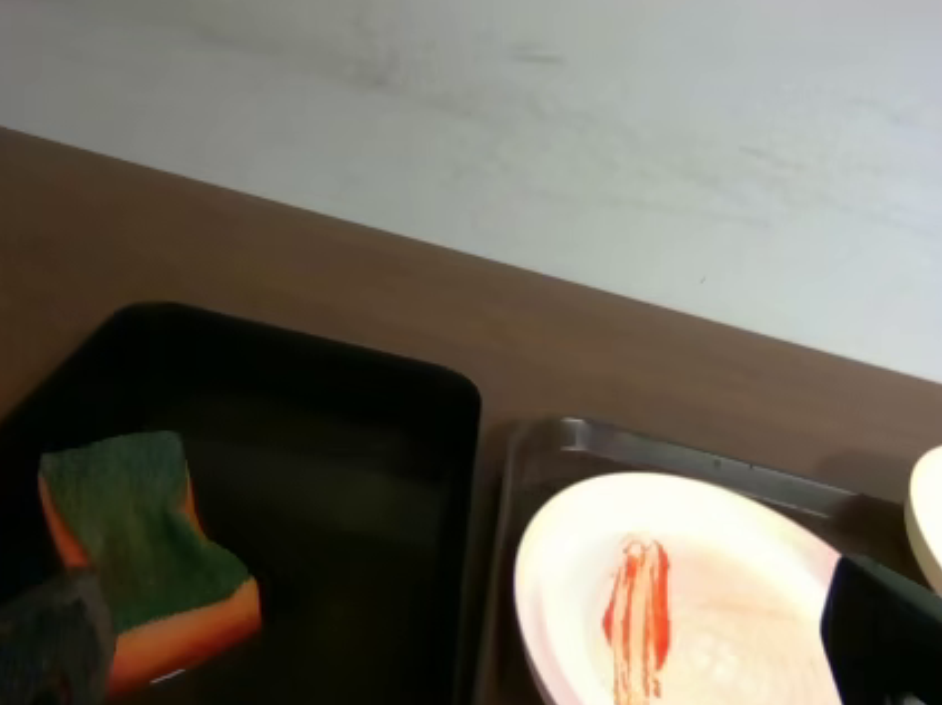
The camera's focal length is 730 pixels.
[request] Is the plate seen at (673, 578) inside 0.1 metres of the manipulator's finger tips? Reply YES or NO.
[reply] NO
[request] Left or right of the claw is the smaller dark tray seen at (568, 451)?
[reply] right
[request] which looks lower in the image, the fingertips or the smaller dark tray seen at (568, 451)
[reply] the fingertips
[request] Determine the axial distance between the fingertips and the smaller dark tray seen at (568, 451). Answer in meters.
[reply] 0.273
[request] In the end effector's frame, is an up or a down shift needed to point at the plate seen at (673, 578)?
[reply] down
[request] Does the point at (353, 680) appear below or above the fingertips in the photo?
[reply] below
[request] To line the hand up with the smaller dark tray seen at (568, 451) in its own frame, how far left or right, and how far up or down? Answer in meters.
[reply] right 0.054 / down 0.163
